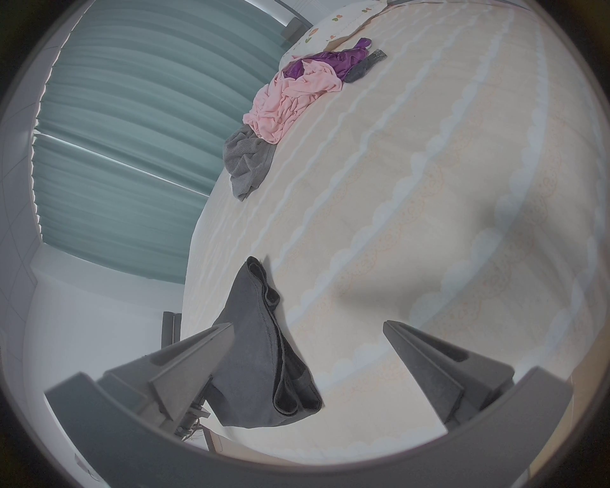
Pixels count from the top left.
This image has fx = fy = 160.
| depth excess of the spot at (297, 132) over the spot at (364, 186) | 5.9 inches |
| the spot at (179, 184) distance from viewpoint | 51.0 inches |
| range the spot at (364, 186) to the spot at (171, 203) | 76.8 inches |
| the spot at (446, 291) camera distance | 3.3 inches |
| the spot at (302, 180) distance to camera | 9.2 inches |
| closest to lens, the spot at (456, 224) or the spot at (171, 203) | the spot at (456, 224) |
| 3D dist the spot at (297, 132) to the spot at (456, 224) | 13.1 inches |
